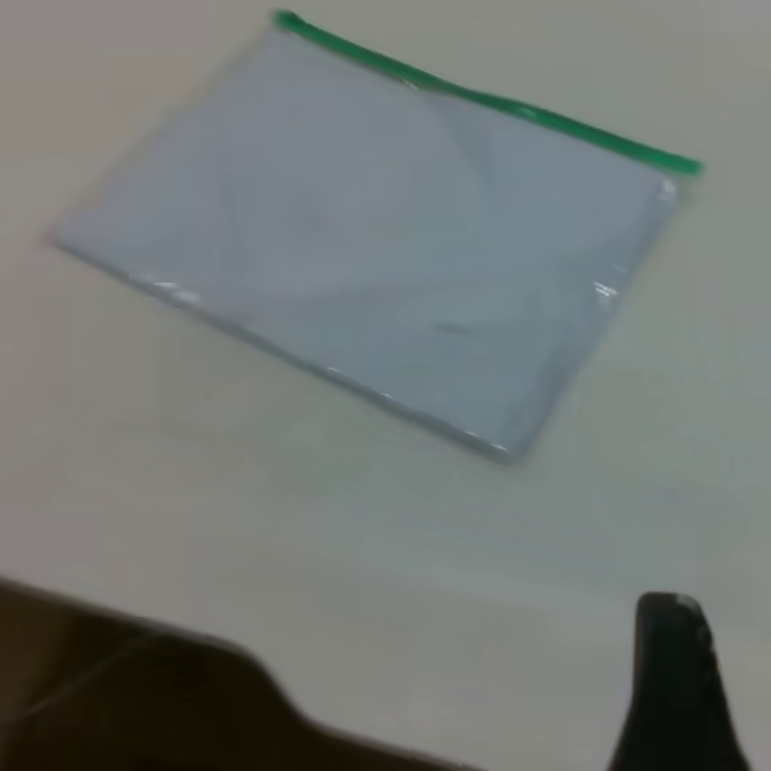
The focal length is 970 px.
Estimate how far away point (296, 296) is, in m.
0.56
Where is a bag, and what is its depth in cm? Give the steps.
Location: (387, 241)
Edges: (180, 113), (611, 318)
Size in pixels = sqrt((611 - 180)^2 + (318 - 113)^2) = 477 px
Physical size: about 30.9 cm
Distance = focal length * physical size / size in pixels = 970 * 30.9 / 477 = 62.8 cm
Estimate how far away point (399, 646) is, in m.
0.46
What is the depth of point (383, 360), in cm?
54.3
